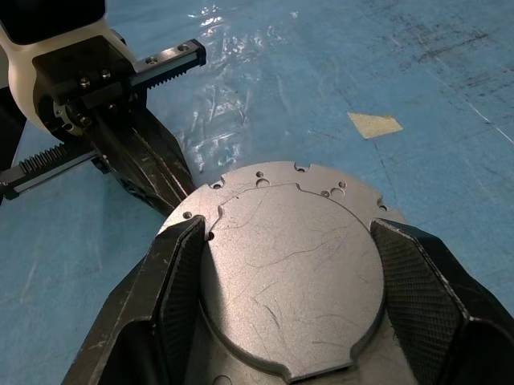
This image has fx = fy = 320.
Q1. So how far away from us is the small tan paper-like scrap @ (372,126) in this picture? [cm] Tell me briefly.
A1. The camera sees the small tan paper-like scrap @ (372,126) at a depth of 20.5 centimeters.

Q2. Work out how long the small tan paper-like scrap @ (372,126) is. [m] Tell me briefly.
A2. End to end, the small tan paper-like scrap @ (372,126) spans about 0.029 meters.

